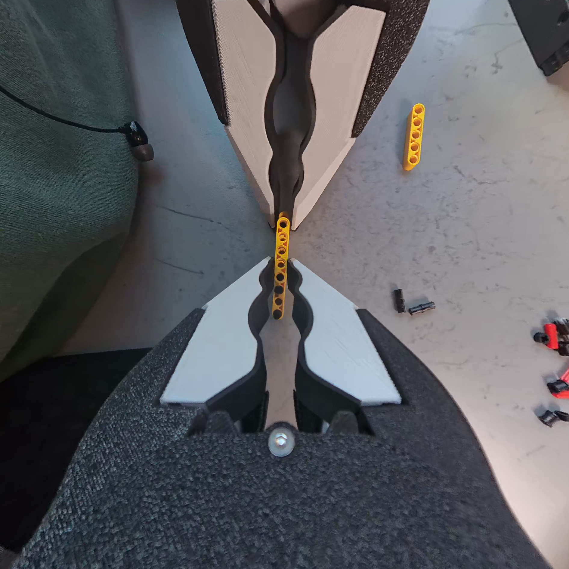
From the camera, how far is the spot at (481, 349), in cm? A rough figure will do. 16 centimeters
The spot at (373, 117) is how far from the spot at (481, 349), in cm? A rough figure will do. 17 centimeters
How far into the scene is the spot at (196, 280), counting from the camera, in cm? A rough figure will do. 17 centimeters
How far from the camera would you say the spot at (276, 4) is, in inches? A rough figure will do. 4 inches
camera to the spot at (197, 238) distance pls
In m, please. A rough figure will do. 0.17 meters
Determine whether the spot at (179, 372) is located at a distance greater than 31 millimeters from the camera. yes
